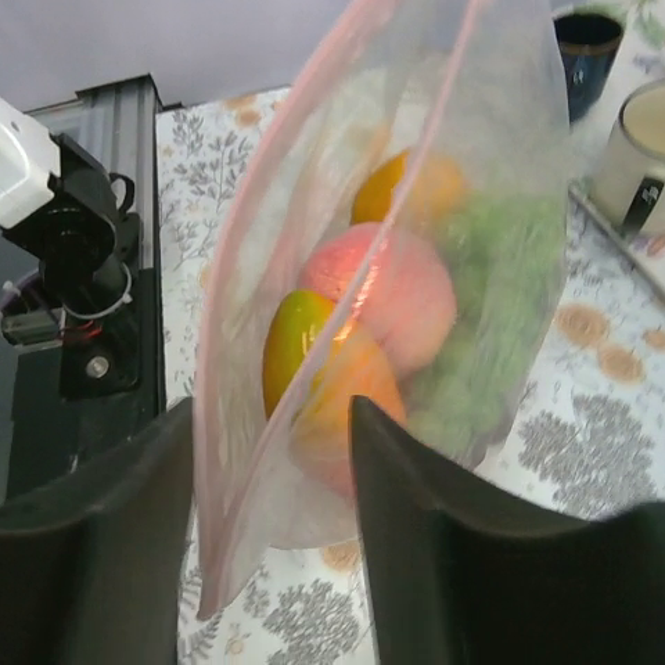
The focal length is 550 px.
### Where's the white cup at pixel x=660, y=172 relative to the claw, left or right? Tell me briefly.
The answer is right.

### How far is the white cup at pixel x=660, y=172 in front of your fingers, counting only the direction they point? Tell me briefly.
Close to 26.0 cm.

